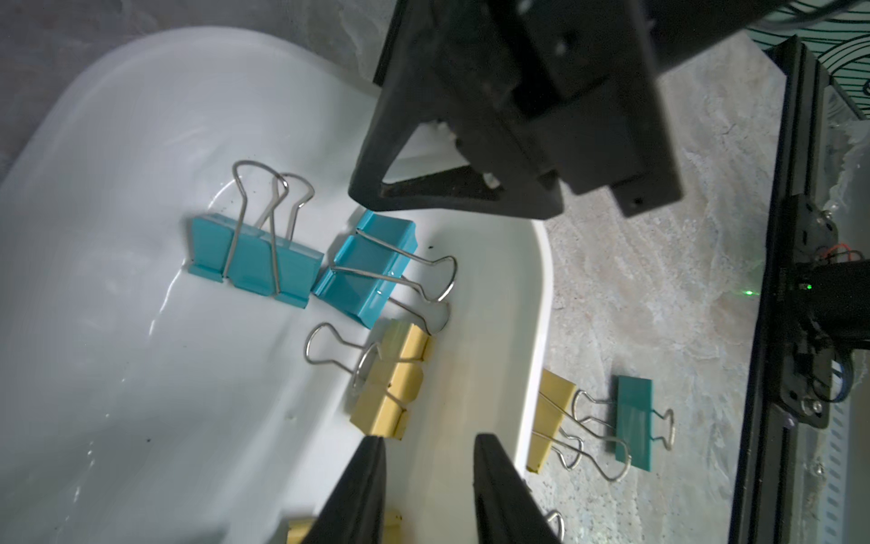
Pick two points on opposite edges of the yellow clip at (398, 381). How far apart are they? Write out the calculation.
Physical size ≈ 2.7 cm
Edges: (369, 371), (419, 389)
Apparent size = √((419 − 369)² + (389 − 371)²) = 53 px
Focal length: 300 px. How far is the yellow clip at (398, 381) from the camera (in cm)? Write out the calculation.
Distance = focal length × physical size / apparent size = 300 × 2.7 / 53 = 15.3 cm
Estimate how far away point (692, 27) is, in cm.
6.2
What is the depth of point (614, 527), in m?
0.193
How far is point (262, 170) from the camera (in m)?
0.148
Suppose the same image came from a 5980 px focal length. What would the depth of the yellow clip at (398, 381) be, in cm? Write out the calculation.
Distance = focal length × physical size / apparent size = 5980 × 2.7 / 53 = 304.6 cm
